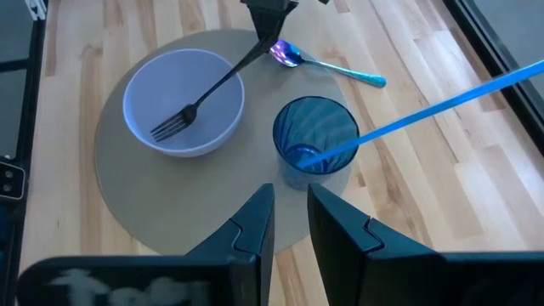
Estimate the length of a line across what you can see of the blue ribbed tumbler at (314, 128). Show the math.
Real span: about 9.0 cm
Edge pixels: (306, 96), (327, 179)
Span in the image = sqrt((327 - 306)^2 + (179 - 96)^2) = 86 px
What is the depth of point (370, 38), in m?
0.481
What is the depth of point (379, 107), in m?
0.427
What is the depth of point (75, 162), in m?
0.383
